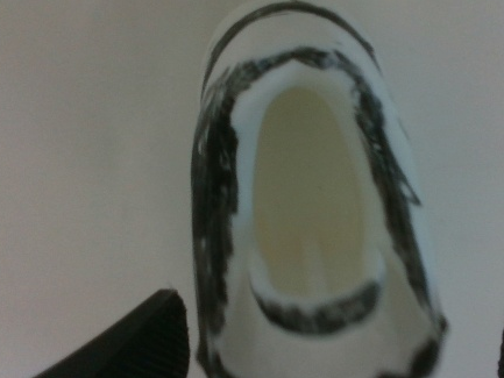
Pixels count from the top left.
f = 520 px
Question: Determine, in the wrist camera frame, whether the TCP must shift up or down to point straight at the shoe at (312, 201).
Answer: Up

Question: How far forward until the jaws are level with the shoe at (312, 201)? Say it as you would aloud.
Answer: Five centimetres

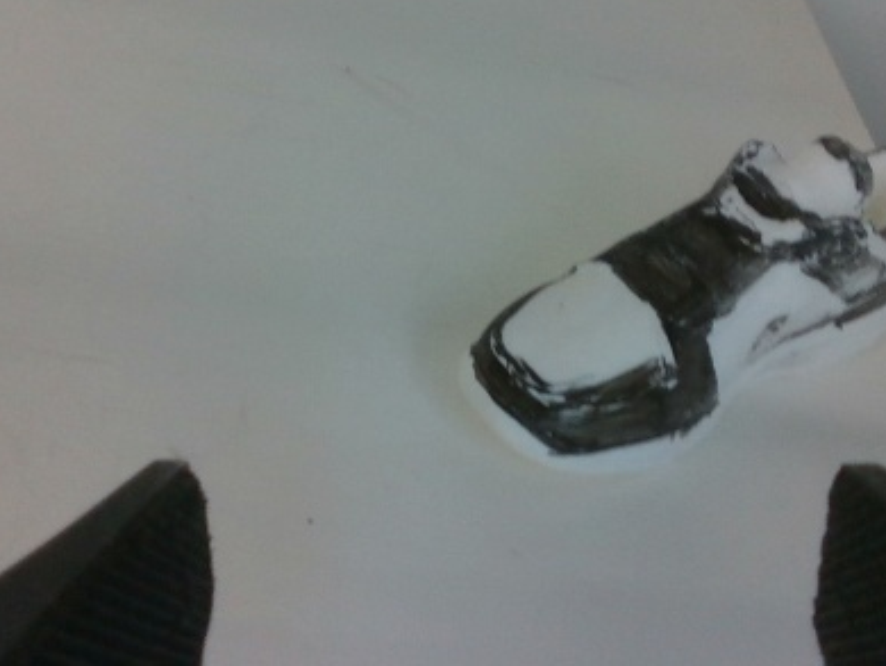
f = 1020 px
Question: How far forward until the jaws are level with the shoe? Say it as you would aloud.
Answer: Sixteen centimetres

